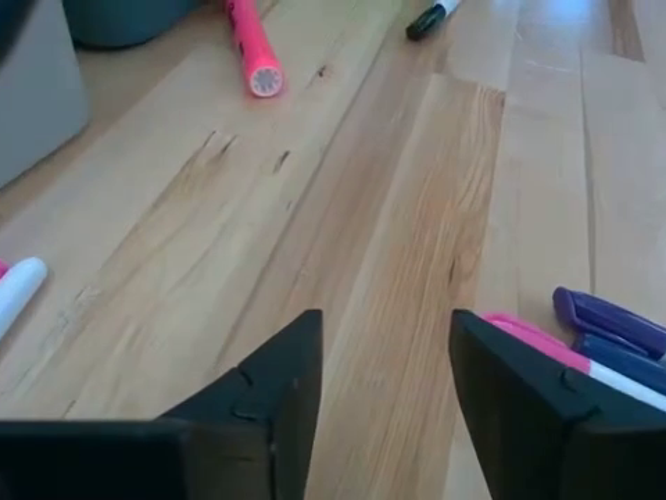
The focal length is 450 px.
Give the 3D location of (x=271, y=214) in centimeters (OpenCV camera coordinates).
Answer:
(-2.5, -1.4, 18.7)

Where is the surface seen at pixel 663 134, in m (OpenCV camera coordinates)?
(0.185, -0.065, 0.243)

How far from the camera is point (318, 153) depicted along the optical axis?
8.35 inches

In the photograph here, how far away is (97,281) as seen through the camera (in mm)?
162

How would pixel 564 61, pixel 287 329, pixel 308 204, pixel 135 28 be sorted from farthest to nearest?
pixel 564 61 → pixel 135 28 → pixel 308 204 → pixel 287 329

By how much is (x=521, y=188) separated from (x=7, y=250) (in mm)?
213

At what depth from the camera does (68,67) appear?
0.189 meters

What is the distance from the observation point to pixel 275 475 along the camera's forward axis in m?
0.063

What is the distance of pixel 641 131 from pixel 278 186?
0.205 meters

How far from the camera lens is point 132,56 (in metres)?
0.251

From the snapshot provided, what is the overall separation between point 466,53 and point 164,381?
0.257 metres

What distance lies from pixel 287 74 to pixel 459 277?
0.153 metres

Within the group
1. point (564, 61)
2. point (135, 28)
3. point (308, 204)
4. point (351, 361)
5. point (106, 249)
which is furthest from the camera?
point (564, 61)

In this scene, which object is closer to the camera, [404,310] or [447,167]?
[404,310]

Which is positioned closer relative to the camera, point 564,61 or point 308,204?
point 308,204

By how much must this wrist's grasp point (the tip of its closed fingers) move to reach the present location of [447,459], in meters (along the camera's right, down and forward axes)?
(0.020, 0.042, 0.022)

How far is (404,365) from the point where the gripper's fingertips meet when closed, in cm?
4.5

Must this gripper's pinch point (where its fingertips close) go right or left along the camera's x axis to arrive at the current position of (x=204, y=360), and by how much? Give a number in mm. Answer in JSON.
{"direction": "left", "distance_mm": 55}

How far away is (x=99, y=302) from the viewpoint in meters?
0.157

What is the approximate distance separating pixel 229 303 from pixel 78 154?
0.346 ft

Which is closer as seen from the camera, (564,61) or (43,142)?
(43,142)

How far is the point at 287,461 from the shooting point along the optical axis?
0.070m

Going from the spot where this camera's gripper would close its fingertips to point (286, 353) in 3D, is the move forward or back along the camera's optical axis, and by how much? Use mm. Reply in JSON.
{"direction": "back", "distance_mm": 29}

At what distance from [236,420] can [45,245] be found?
0.486 feet

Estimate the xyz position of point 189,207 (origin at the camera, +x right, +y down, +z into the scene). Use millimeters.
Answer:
(-59, -17, 186)

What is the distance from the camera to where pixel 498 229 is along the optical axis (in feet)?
0.623

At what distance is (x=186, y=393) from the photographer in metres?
0.139
